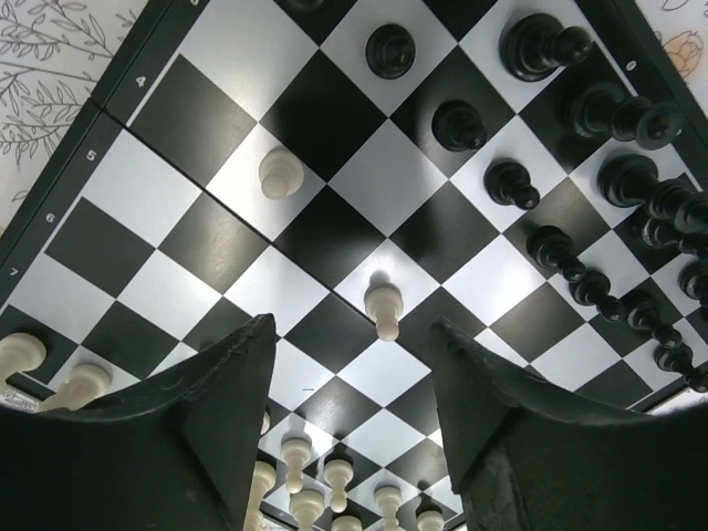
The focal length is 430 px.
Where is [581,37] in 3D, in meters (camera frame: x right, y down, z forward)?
(0.058, -0.059, 0.109)

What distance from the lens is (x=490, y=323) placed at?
18.9cm

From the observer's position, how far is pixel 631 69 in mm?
142

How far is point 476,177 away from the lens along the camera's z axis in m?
0.158

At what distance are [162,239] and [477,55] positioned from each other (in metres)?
0.131

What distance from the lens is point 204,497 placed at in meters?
0.080

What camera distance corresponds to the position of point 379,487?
238mm

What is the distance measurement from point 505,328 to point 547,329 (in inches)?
0.76

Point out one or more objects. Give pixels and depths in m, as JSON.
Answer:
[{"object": "white pawn", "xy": [384, 310], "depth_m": 0.170}]

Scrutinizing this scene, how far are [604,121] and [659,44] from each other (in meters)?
0.036

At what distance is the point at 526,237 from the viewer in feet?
0.555

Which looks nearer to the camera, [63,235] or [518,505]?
[518,505]

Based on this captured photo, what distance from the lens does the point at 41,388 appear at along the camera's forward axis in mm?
198

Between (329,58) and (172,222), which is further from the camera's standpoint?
(172,222)

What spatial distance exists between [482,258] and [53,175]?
0.164m

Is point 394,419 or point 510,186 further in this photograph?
point 394,419

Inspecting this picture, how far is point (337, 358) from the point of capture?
0.195 metres

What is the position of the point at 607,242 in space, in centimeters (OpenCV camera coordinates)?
(10.1, -1.1, 17.2)
